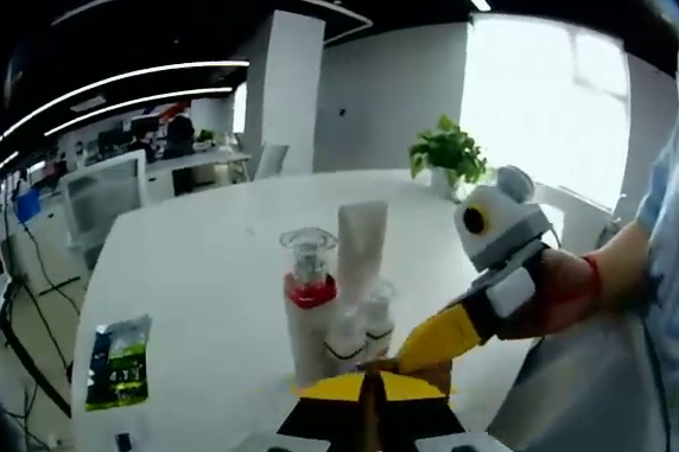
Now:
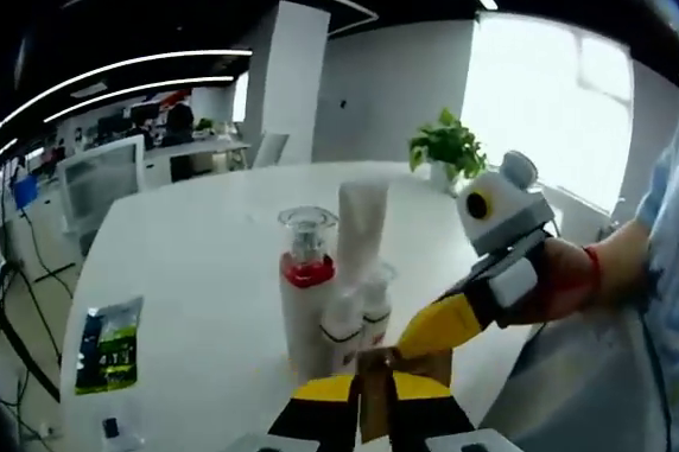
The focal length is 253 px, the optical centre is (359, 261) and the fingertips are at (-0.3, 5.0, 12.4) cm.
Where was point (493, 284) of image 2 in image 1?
[491, 294]
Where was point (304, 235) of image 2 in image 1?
[306, 257]
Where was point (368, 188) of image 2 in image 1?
[367, 209]
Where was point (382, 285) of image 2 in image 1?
[384, 303]
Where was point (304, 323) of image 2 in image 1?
[309, 342]
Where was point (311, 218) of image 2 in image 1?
[312, 240]
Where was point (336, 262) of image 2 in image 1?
[338, 283]
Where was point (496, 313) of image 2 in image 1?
[495, 324]
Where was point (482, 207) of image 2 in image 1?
[479, 222]
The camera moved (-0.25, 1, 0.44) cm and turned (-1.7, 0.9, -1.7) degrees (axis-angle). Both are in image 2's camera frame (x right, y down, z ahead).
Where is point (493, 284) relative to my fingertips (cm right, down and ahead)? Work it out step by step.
In image 1: (491, 294)
Lens distortion: too large to triangulate
Depth ~ 13.1 cm
Right of the camera ~ 7.7 cm
Down from the camera ~ 1.3 cm
From the fingertips = (right, down, depth) - fingertips = (7.7, 1.3, 13.1) - (-0.3, 5.0, 12.4) = (8.0, -3.7, 0.7) cm
If I closed now, would that point be between the fingertips? no
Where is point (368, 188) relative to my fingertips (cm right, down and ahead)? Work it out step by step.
In image 1: (367, 209)
Lens distortion: too large to triangulate
Depth ~ 19.5 cm
Right of the camera ~ 0.7 cm
Down from the camera ~ -5.8 cm
From the fingertips = (right, down, depth) - fingertips = (0.7, -5.8, 19.5) - (-0.3, 5.0, 12.4) = (1.0, -10.8, 7.1) cm
If I closed now, would that point be between the fingertips? no
